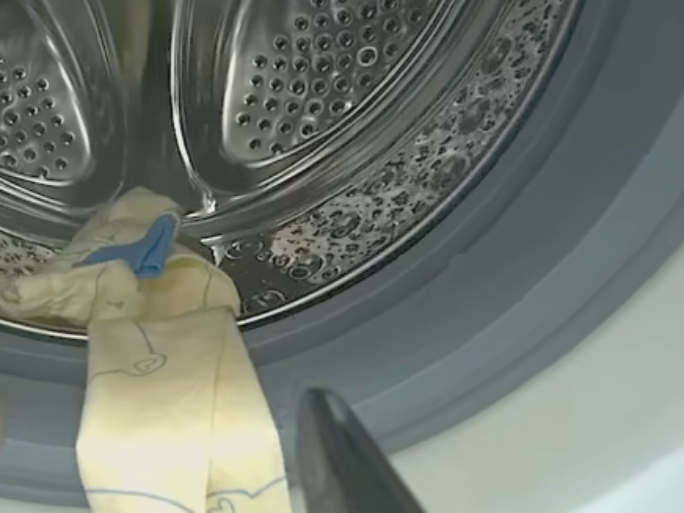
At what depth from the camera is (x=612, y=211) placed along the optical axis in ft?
0.80

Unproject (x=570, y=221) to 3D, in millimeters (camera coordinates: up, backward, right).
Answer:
(10, -255, 66)

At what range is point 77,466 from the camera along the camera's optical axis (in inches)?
10.09

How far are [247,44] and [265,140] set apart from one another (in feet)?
0.24

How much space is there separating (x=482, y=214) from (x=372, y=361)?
0.06m

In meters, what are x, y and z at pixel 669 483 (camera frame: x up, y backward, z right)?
(-0.080, -0.300, 0.112)

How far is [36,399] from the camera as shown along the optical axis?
0.883 ft

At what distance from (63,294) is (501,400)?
190 millimetres

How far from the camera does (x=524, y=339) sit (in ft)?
0.86

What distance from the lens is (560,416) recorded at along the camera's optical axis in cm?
28.5

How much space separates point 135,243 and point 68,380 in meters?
0.14

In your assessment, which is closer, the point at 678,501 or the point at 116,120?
the point at 678,501

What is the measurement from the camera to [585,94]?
260mm

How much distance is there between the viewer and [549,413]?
0.930 feet

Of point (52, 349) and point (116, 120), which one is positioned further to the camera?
point (116, 120)

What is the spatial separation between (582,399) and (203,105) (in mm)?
388

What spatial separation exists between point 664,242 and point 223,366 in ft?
0.49

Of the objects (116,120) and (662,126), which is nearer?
(662,126)

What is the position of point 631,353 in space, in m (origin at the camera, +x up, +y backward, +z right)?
(-0.032, -0.276, 0.091)

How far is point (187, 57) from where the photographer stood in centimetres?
56.1

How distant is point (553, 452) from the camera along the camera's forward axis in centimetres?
29.3
